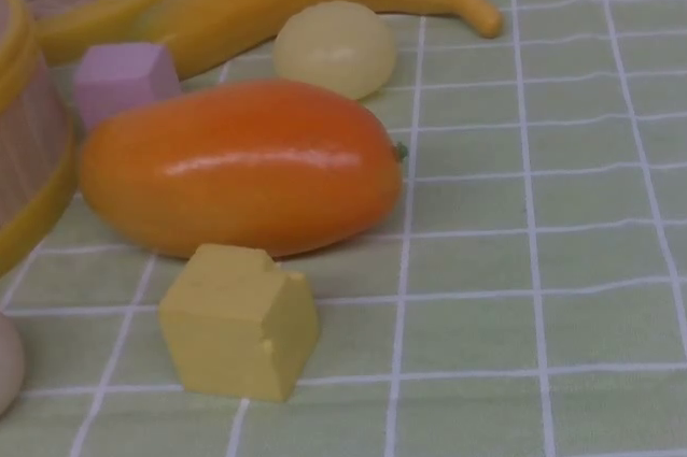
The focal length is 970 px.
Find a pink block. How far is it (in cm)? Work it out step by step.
Location: (125, 73)
Edges: (73, 94), (170, 57)
Span in the image = √((170 - 73)² + (94 - 57)²) = 104 px
Real span ≈ 4.4 cm
Depth = focal length × real span / span in the image = 970 × 4.4 / 104 = 41.0 cm
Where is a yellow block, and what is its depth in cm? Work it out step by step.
Location: (235, 310)
Edges: (158, 314), (318, 330)
Span in the image = √((318 - 158)² + (330 - 314)²) = 161 px
Real span ≈ 5.3 cm
Depth = focal length × real span / span in the image = 970 × 5.3 / 161 = 31.9 cm
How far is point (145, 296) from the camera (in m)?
0.361
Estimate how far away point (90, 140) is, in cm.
36.3
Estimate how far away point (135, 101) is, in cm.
41.3
